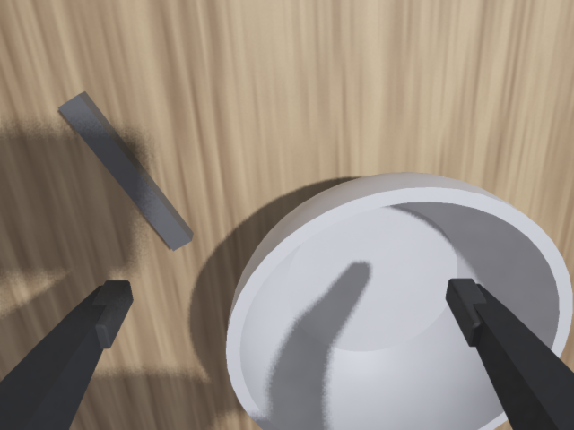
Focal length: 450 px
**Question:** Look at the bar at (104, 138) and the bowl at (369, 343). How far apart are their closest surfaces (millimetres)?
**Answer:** 27 mm

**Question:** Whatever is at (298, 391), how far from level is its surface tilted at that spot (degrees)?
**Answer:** 68°

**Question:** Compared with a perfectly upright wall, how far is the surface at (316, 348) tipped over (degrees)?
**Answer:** 50°

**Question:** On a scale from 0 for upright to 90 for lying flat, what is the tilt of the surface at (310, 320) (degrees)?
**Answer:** 90°

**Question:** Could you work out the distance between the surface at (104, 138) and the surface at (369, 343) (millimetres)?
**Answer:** 139 mm

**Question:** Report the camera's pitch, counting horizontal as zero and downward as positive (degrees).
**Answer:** 65°

